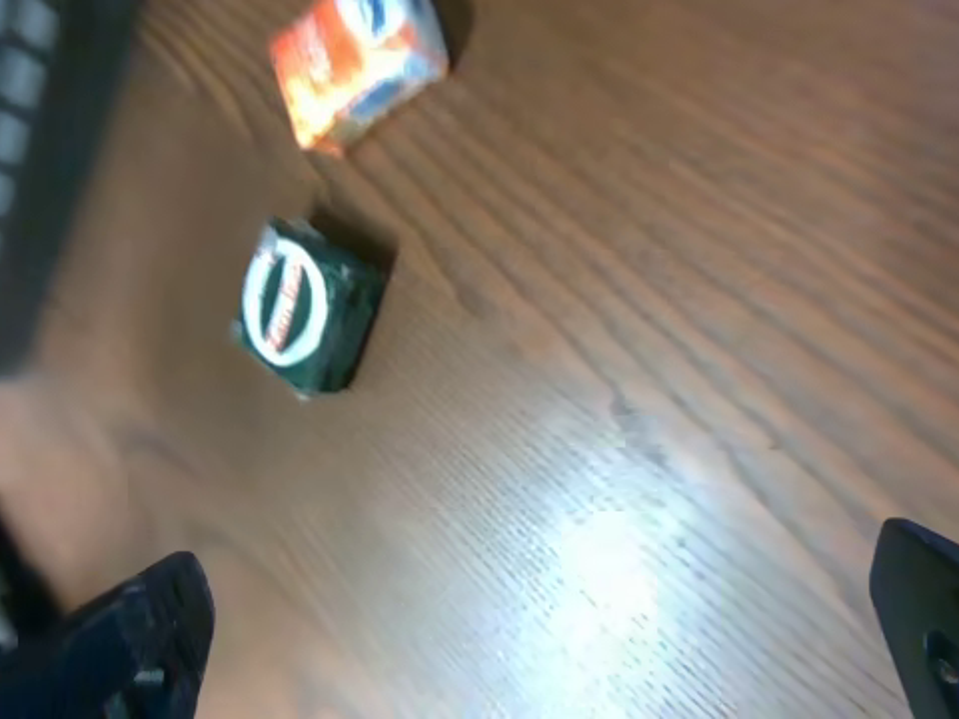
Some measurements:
Scanning the gripper right-to-left across the camera view, does it line up with the orange Kleenex tissue pack after or before crossing where it is now? -> after
In the camera view, which side of the orange Kleenex tissue pack, right or left, faces toward the gripper? -> right
